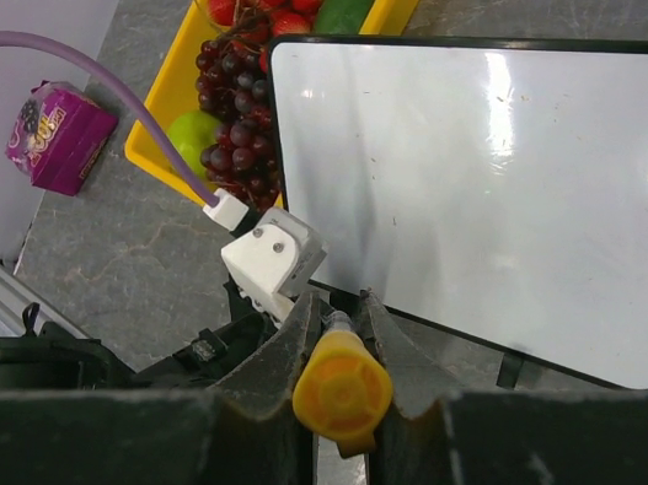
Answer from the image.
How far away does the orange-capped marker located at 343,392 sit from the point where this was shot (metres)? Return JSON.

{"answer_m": 0.073}

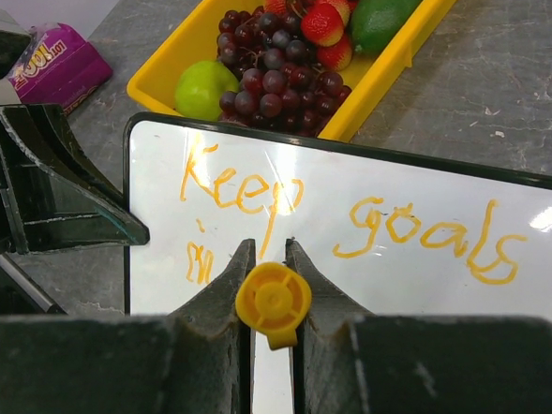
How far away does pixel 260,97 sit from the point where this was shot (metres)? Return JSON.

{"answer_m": 0.335}

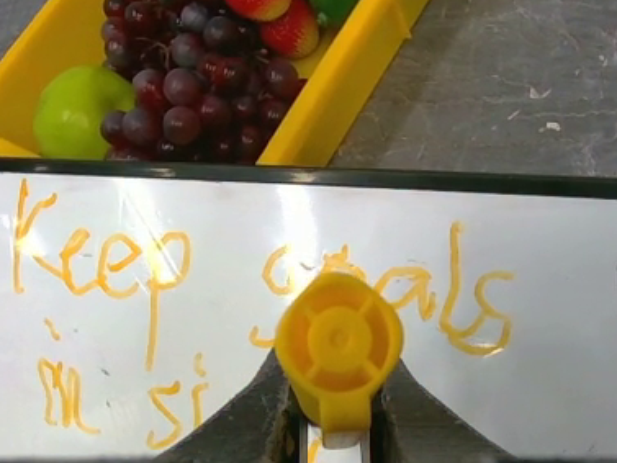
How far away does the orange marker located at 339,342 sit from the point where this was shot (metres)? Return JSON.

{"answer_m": 0.084}

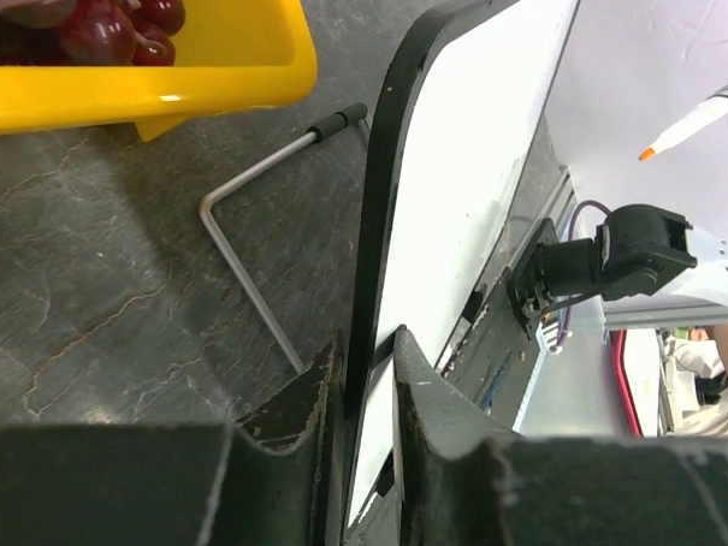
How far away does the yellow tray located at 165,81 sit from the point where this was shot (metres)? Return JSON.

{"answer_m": 0.128}

